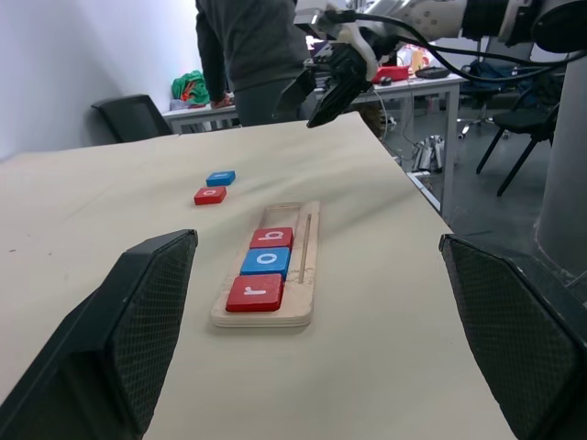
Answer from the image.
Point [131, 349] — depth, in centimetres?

6.3

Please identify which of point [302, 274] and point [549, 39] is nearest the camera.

point [302, 274]

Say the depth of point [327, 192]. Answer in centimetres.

36.4

